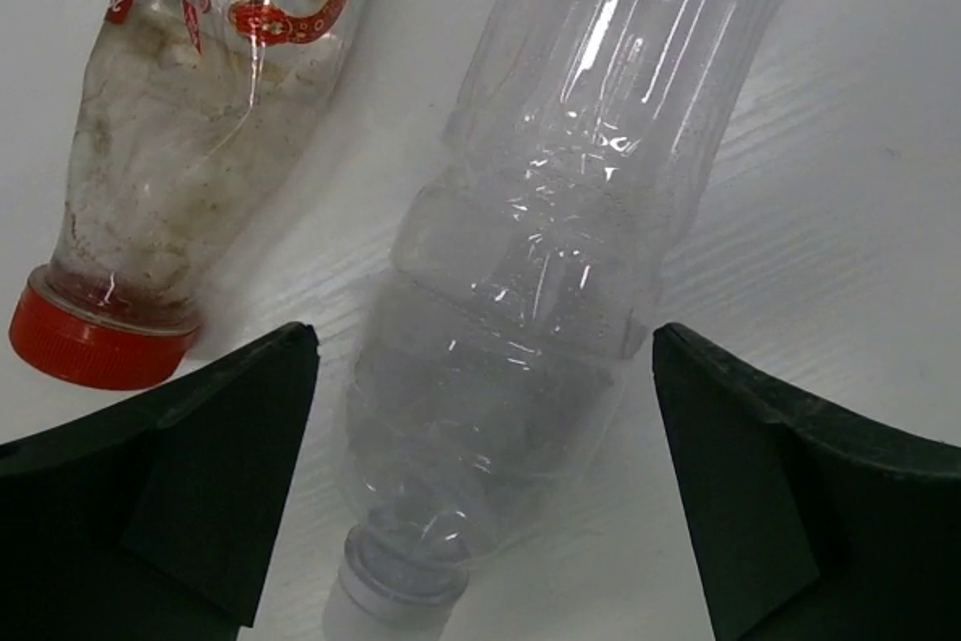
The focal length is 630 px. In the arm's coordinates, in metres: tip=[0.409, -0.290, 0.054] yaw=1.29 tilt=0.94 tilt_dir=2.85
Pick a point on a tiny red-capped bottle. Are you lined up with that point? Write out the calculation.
Tiny red-capped bottle: at (197, 141)
Where the gripper would land if it went straight down: (487, 324)
Error right in the picture: about -0.069 m
Error up in the picture: about 0.047 m
Picture right, in the arm's axes = (cos(yaw), sin(yaw)) = (cos(1.29), sin(1.29)) = (0.277, 0.961)
Picture up, in the arm's axes = (-sin(yaw), cos(yaw)) = (-0.961, 0.277)
Move = error right * picture right + error up * picture up = -0.069 * (0.277, 0.961) + 0.047 * (-0.961, 0.277) = (-0.064, -0.053) m
New position = tip + move = (0.409, -0.290) + (-0.064, -0.053) = (0.345, -0.343) m
Length of the move = sqrt((-0.064)^2 + (-0.053)^2) = 0.083 m
Lined up (within 0.02 m)? 0.083 >= 0.02, so no
